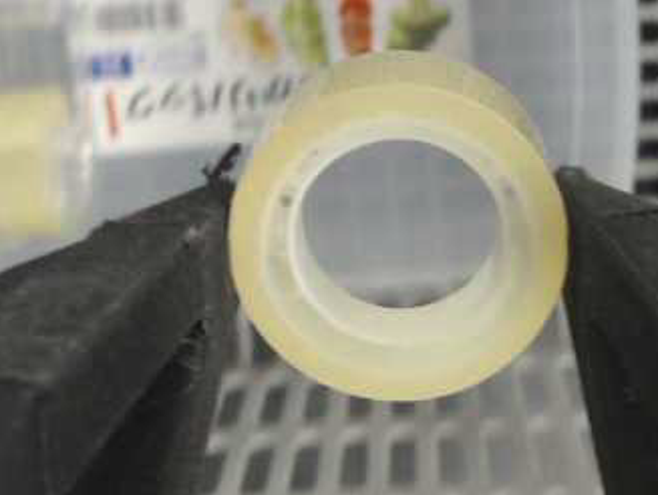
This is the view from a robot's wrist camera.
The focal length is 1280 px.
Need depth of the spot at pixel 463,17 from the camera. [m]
0.364 meters
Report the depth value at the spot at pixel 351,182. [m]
0.381 meters
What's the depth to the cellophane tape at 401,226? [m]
0.384 meters
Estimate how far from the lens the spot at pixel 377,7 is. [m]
0.365 meters
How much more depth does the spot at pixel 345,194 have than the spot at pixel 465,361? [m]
0.221 meters
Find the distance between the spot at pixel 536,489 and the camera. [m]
0.381 meters
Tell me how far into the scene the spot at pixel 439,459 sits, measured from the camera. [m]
0.403 meters
